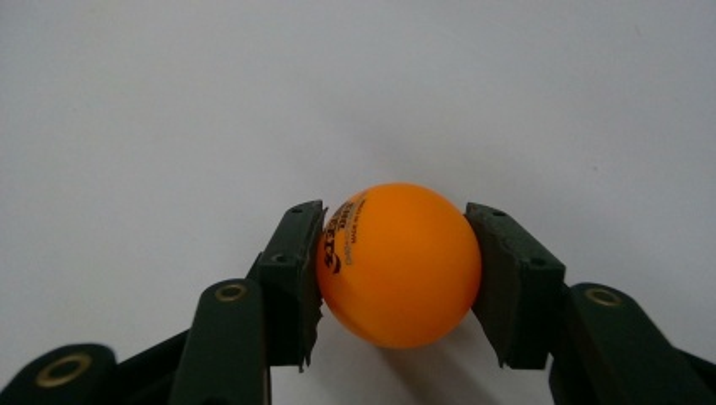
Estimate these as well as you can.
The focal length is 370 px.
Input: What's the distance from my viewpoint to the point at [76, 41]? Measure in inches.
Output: Roughly 7.6 inches
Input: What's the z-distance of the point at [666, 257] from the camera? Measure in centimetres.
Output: Roughly 12.1 centimetres
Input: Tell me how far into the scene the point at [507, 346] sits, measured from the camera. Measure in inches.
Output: Roughly 2.8 inches
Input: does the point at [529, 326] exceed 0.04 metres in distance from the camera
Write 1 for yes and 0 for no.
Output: 1
